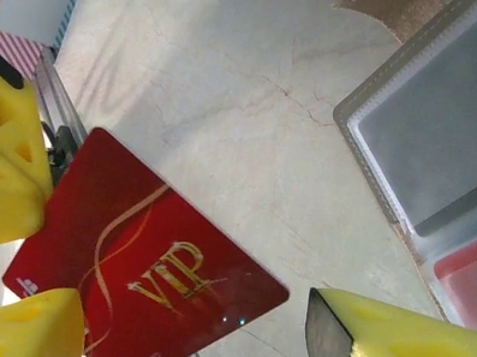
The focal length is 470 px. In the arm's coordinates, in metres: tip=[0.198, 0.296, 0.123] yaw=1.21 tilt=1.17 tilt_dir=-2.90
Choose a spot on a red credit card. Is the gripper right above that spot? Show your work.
Red credit card: at (165, 284)
Where the gripper would land: (259, 314)
Error right in the image ≈ -0.020 m
Error up in the image ≈ 0.008 m
Image right, in the arm's axes = (cos(yaw), sin(yaw)) = (cos(1.21), sin(1.21)) = (0.353, 0.936)
Image up, in the arm's axes = (-sin(yaw), cos(yaw)) = (-0.936, 0.353)
Move = error right * image right + error up * image up = -0.020 * (0.353, 0.936) + 0.008 * (-0.936, 0.353) = (-0.015, -0.016) m
New position = tip + move = (0.198, 0.296) + (-0.015, -0.016) = (0.183, 0.280) m
Distance to move = sqrt((-0.015)^2 + (-0.016)^2) = 0.022 m
Lined up (within 0.02 m)? 0.022 >= 0.02, so no
